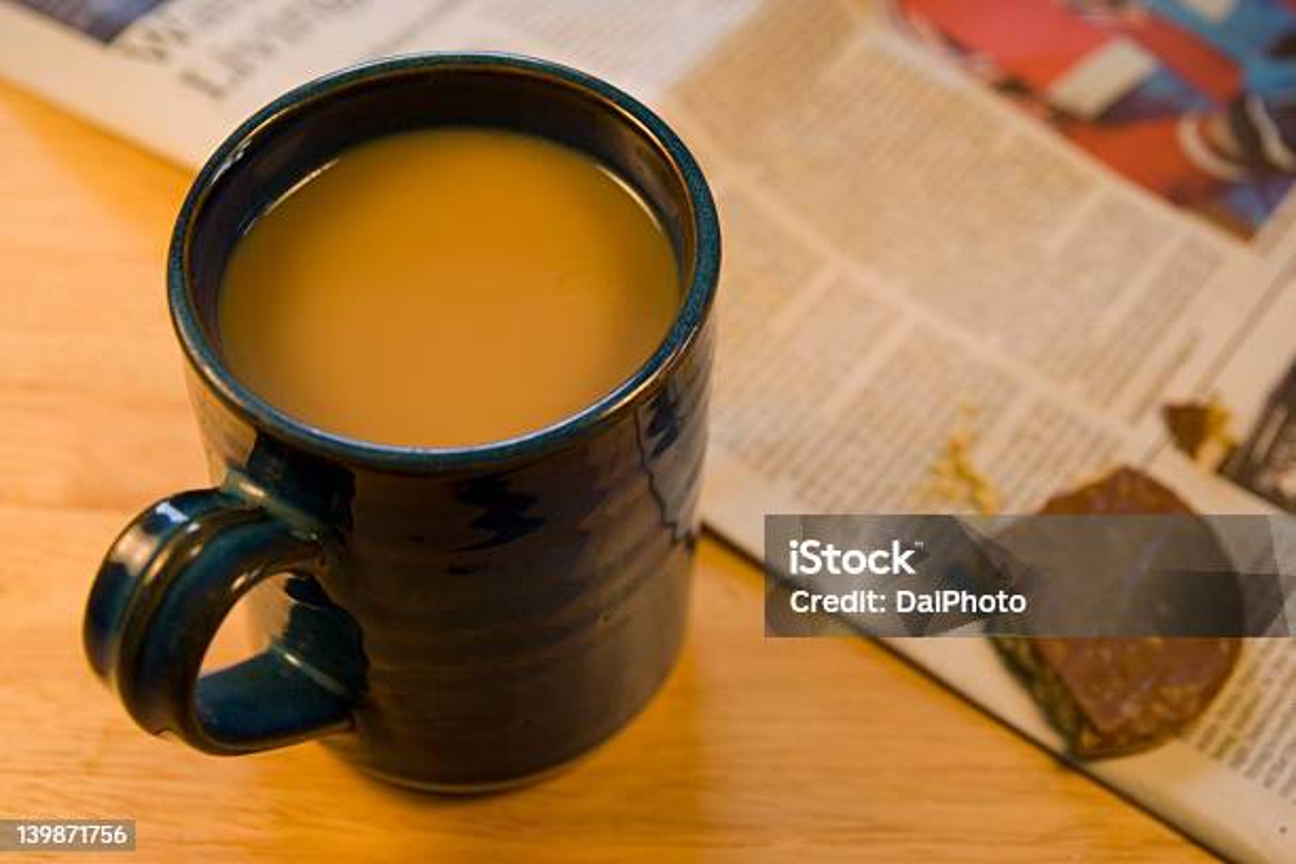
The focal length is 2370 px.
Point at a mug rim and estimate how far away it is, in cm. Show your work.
Location: (486, 450)
Edges: (172, 306), (718, 238)
Apparent size = sqrt((718 - 172)^2 + (306 - 238)^2) = 550 px
Physical size: about 8.9 cm
Depth = focal length * physical size / apparent size = 2370 * 8.9 / 550 = 38.4 cm
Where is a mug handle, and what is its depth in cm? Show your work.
Location: (189, 610)
Edges: (121, 532), (327, 733)
Apparent size = sqrt((327 - 121)^2 + (733 - 532)^2) = 288 px
Physical size: about 4.5 cm
Depth = focal length * physical size / apparent size = 2370 * 4.5 / 288 = 37.0 cm
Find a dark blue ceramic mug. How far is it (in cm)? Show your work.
Location: (409, 532)
Edges: (339, 748), (549, 68)
Apparent size = sqrt((549 - 339)^2 + (748 - 68)^2) = 712 px
Physical size: about 12.1 cm
Depth = focal length * physical size / apparent size = 2370 * 12.1 / 712 = 40.3 cm
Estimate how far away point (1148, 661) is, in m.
0.475
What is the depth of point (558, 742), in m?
0.450
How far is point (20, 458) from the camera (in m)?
0.512
